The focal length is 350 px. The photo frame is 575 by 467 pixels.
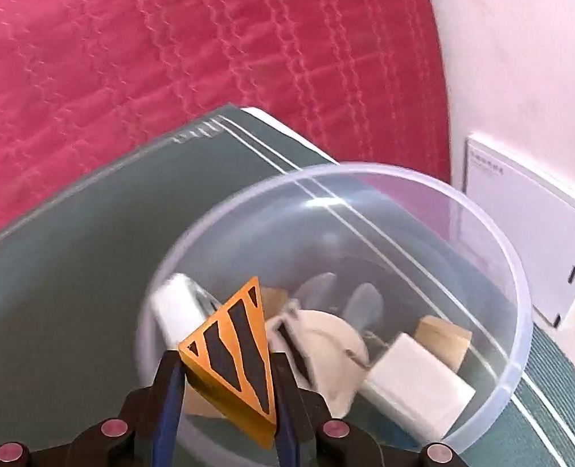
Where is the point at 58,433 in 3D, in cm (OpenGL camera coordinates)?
(-14.8, -13.2, -16.8)

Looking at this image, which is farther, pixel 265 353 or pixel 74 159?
pixel 74 159

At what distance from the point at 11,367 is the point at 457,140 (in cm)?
97.6

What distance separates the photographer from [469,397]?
118 mm

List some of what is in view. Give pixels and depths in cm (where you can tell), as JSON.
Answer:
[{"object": "orange striped triangle", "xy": [230, 357], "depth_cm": 10.2}, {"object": "clear tub", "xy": [506, 249]}]

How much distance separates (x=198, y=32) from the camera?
48.7 cm

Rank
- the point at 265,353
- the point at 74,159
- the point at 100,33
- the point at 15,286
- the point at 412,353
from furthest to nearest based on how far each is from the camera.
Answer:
1. the point at 74,159
2. the point at 100,33
3. the point at 15,286
4. the point at 412,353
5. the point at 265,353

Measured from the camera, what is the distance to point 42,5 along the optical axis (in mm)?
352

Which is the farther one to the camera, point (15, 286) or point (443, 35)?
point (443, 35)

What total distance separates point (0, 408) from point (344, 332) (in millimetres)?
272

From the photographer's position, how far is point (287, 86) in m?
0.590

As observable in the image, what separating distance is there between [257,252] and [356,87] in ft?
1.681

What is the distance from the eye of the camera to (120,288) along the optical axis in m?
0.272

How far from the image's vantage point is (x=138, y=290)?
0.266 m

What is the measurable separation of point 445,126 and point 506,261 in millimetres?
734

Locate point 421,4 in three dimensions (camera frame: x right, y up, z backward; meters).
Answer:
(0.313, 0.497, -0.607)

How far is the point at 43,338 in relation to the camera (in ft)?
0.793

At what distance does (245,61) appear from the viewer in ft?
1.778
